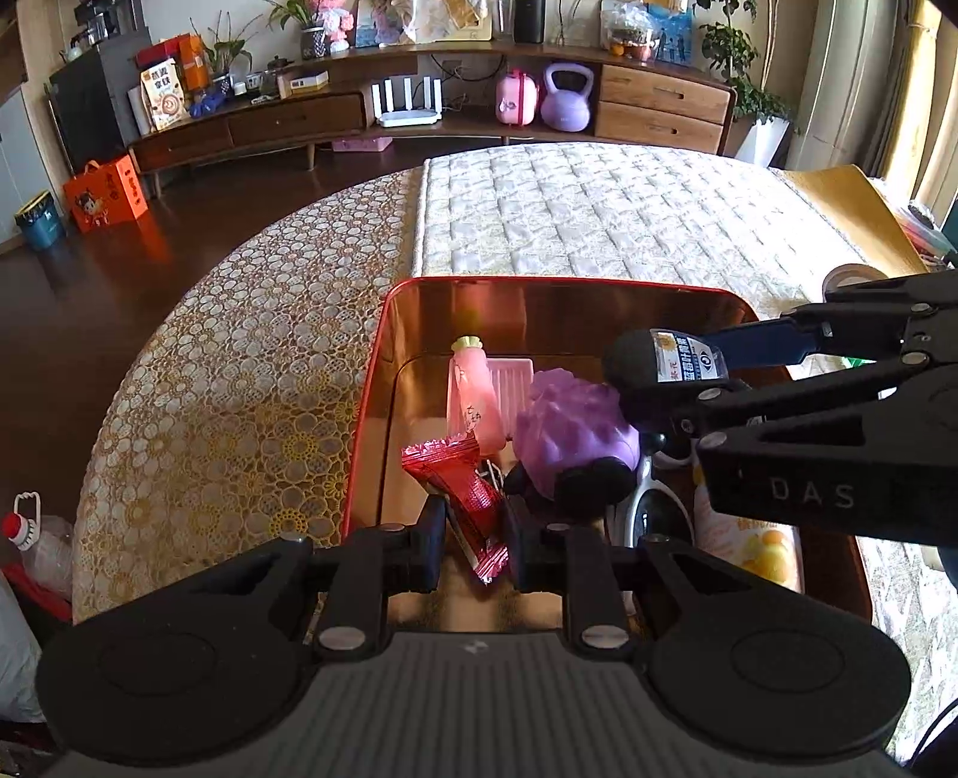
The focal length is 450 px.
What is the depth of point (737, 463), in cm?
8.5
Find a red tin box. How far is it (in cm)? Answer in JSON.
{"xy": [384, 336], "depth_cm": 18.0}
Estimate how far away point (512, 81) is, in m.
1.269
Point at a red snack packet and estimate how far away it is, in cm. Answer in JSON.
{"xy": [473, 500], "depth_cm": 15.1}
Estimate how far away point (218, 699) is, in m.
0.041
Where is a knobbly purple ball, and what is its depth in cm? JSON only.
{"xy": [575, 431], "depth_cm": 16.0}
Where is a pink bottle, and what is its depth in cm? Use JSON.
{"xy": [476, 395], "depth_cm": 20.1}
